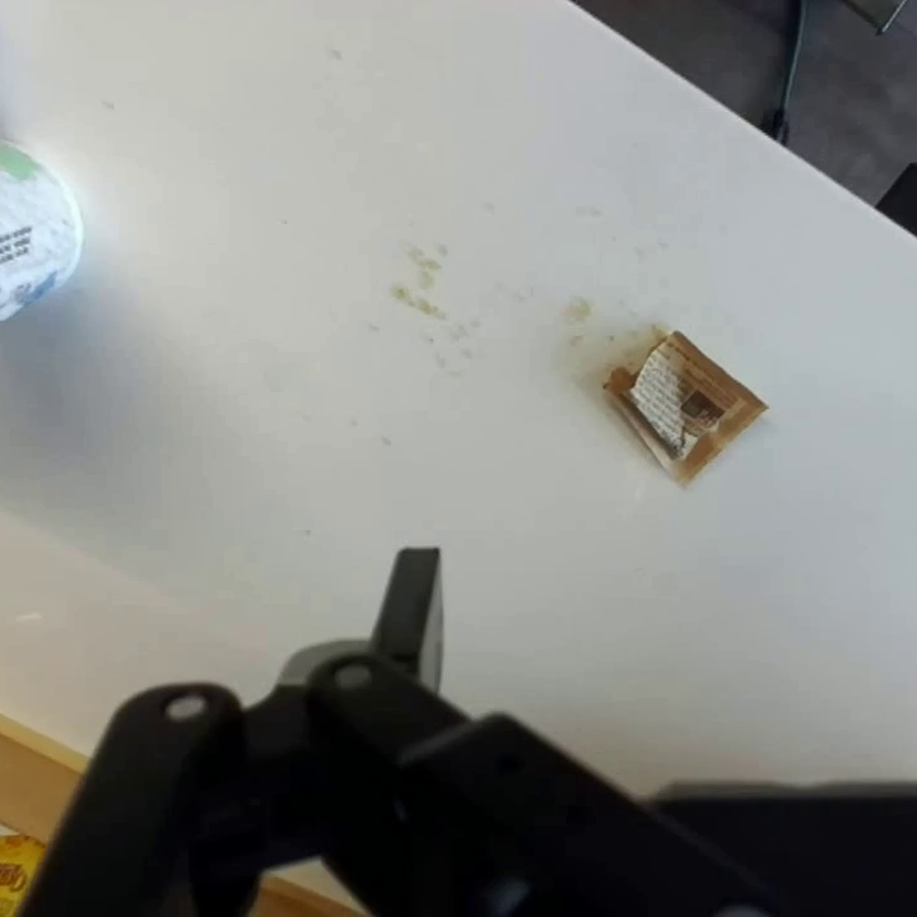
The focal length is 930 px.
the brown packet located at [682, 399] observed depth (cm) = 36.6
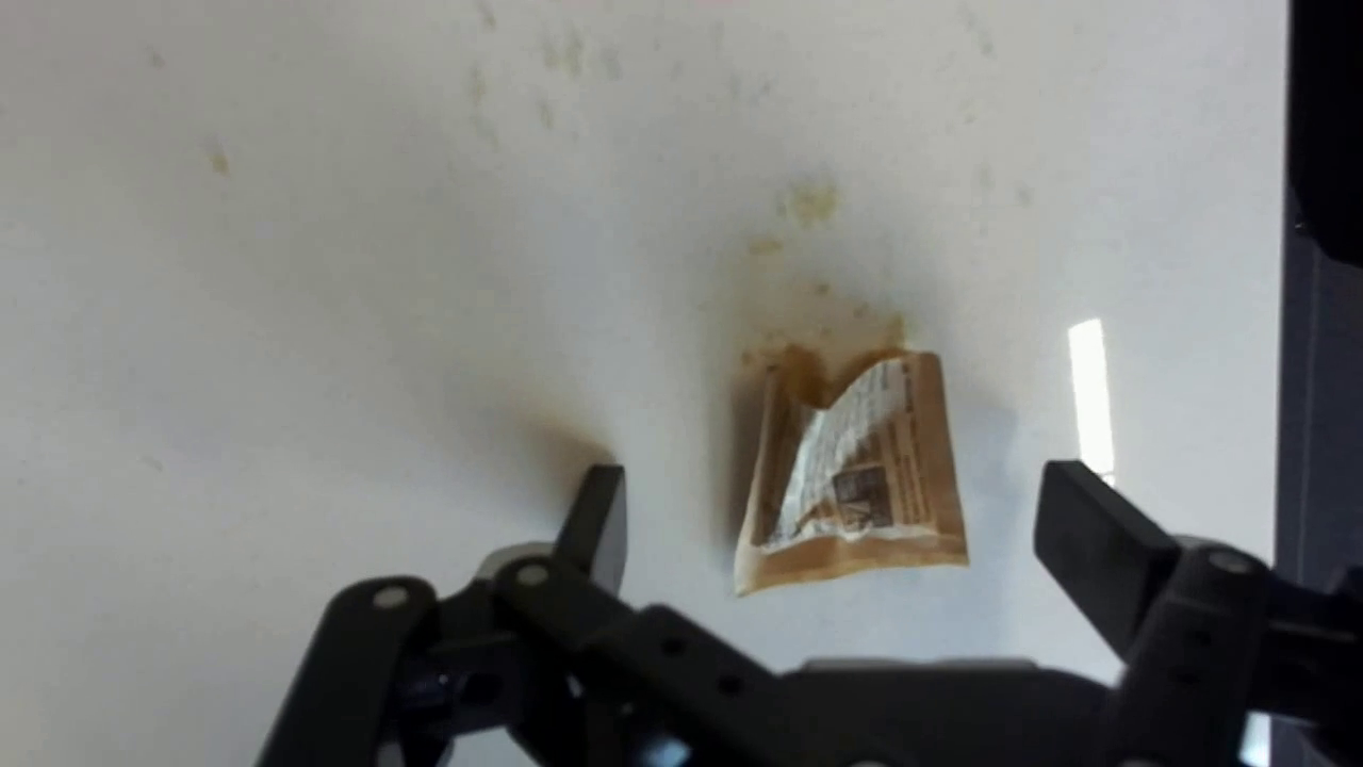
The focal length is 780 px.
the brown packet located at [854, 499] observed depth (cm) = 15.3
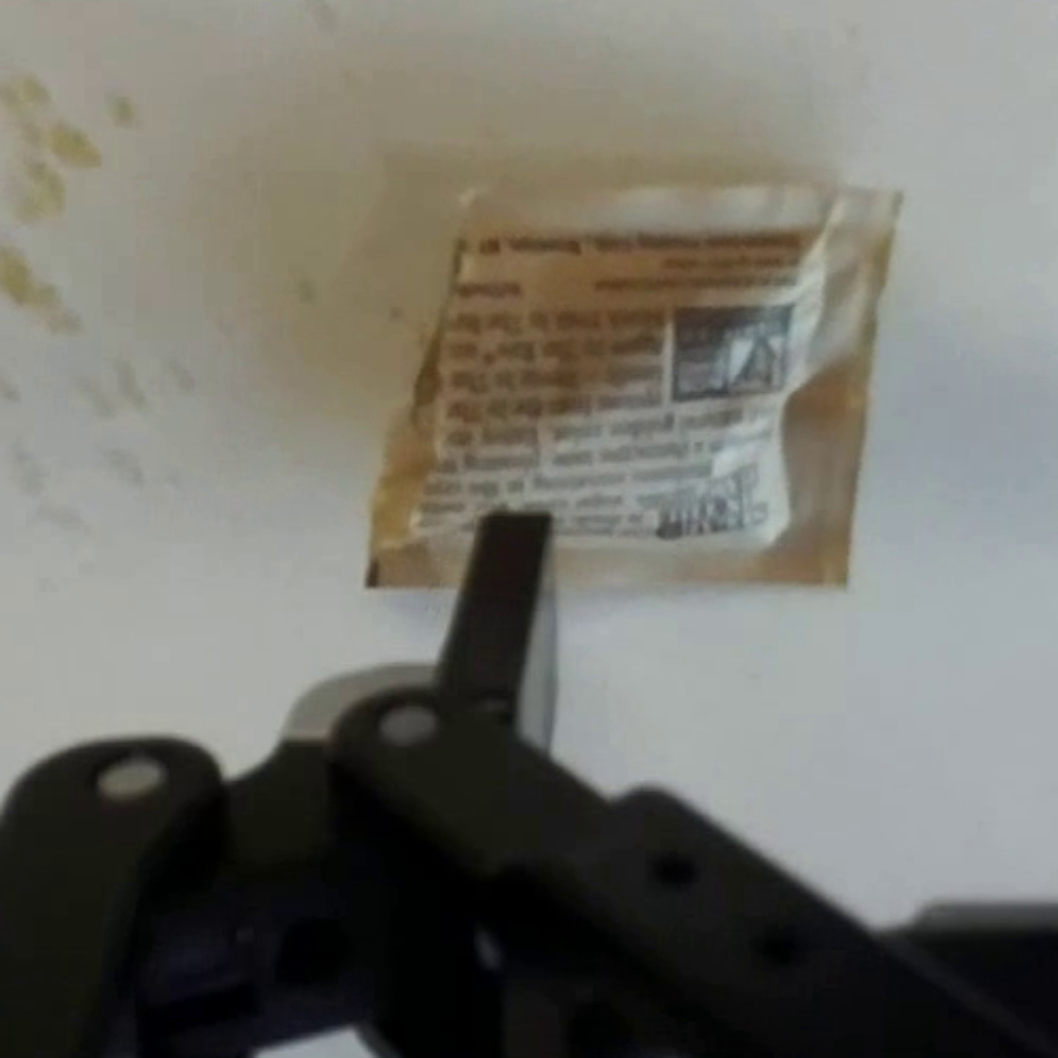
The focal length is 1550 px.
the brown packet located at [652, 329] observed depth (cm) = 16.3
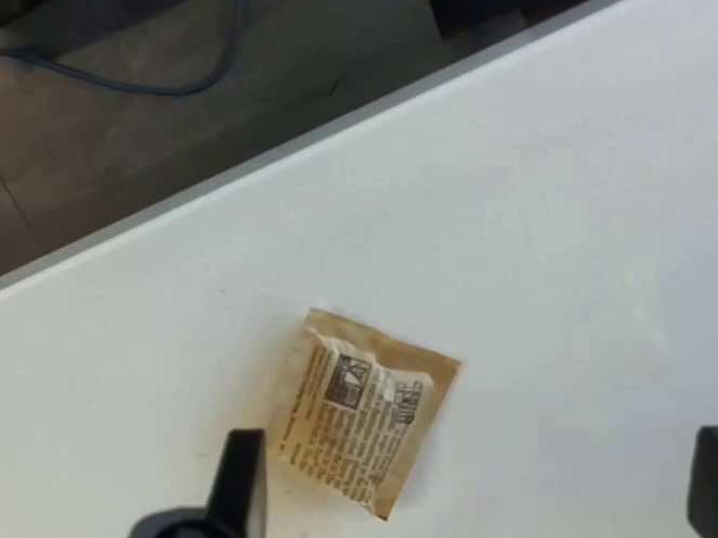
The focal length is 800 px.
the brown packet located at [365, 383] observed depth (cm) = 23.6
